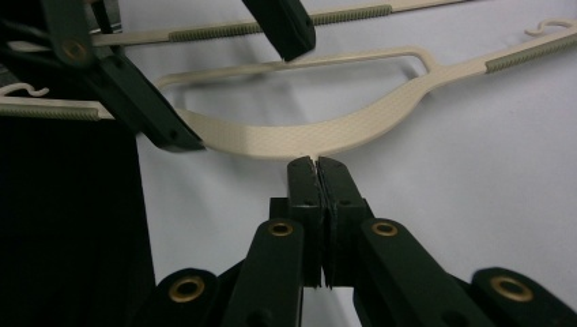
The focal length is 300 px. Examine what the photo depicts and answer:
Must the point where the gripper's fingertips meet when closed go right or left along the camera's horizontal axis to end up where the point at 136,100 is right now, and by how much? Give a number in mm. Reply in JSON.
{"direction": "left", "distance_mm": 57}

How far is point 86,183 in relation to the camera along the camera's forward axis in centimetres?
15.3

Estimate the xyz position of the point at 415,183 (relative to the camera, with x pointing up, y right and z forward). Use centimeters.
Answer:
(-1.0, 6.1, 14.2)

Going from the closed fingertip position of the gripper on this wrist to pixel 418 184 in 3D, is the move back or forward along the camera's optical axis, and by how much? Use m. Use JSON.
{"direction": "forward", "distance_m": 0.029}

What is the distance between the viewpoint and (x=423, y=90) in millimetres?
146

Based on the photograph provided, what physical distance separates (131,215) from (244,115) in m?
0.08

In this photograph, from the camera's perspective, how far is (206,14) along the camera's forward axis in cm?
20.7

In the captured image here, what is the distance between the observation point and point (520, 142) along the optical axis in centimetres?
14.9

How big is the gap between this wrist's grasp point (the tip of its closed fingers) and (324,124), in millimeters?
25

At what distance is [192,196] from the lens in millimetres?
143

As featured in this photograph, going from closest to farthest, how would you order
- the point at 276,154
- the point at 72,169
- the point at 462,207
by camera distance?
the point at 276,154, the point at 462,207, the point at 72,169

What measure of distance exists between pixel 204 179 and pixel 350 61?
0.362ft

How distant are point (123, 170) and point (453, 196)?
0.542ft

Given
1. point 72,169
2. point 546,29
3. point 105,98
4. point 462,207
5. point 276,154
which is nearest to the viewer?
point 105,98

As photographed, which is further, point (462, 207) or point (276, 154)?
point (462, 207)

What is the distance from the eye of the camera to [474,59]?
0.16 m

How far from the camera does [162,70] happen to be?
0.18 m

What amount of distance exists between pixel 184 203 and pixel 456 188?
13.0 cm

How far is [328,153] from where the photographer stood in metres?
0.12

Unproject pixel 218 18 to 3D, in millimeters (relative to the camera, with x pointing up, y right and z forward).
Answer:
(100, -48, 204)

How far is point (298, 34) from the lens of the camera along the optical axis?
133 millimetres

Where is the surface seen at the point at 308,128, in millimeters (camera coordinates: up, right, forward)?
(14, 8, 120)

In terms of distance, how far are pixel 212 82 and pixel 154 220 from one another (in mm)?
87

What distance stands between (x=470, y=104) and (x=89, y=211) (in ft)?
0.68

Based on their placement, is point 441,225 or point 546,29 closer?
point 441,225

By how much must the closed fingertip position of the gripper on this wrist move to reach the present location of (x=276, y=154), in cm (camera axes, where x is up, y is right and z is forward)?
(1.0, -1.3, 0.1)

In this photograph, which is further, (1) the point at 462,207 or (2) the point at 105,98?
(1) the point at 462,207
